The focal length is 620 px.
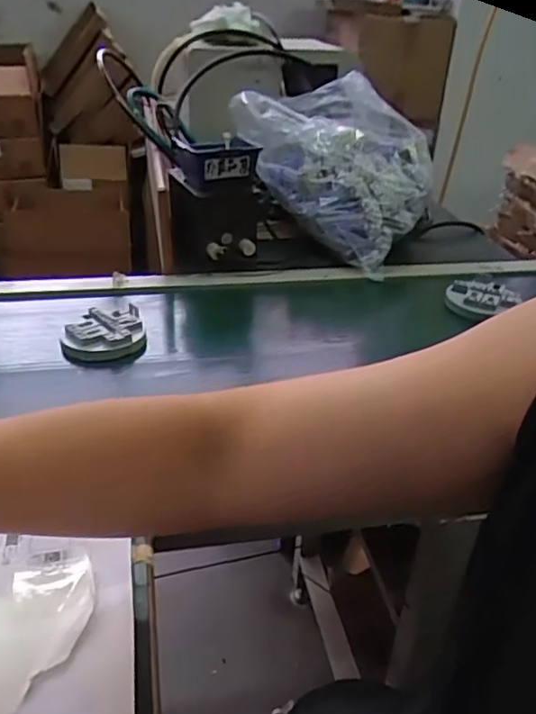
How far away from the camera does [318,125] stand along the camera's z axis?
103.4 centimetres

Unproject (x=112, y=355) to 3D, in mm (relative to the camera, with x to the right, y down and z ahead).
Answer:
(-185, -2, 730)

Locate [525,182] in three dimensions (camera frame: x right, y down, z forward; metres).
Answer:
(0.546, -0.371, 1.323)

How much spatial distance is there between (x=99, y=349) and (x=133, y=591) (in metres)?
0.35

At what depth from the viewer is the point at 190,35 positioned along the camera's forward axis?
1.30 m

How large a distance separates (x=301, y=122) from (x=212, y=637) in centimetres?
99.8

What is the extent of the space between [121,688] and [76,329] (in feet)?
1.50

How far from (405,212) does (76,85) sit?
209.5 cm

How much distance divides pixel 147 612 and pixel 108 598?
0.03 m

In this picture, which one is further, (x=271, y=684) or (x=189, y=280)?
(x=271, y=684)

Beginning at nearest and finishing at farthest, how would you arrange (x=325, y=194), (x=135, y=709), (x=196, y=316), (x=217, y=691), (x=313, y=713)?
(x=135, y=709) → (x=313, y=713) → (x=196, y=316) → (x=325, y=194) → (x=217, y=691)

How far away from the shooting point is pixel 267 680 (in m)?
1.21

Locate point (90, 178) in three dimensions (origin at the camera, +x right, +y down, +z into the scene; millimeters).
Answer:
(-748, -751, 2608)

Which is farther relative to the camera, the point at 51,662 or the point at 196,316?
the point at 196,316

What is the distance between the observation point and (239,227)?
1029mm

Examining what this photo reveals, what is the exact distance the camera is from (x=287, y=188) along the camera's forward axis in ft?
3.41

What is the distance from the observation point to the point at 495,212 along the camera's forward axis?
1.49m

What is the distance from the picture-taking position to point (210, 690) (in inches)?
46.45

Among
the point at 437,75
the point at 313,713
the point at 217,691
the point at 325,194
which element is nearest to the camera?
the point at 313,713

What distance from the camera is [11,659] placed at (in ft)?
1.28

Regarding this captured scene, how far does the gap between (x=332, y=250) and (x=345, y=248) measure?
0.070 ft

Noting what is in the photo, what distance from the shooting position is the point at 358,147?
3.319ft

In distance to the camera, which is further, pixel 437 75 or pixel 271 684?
pixel 437 75
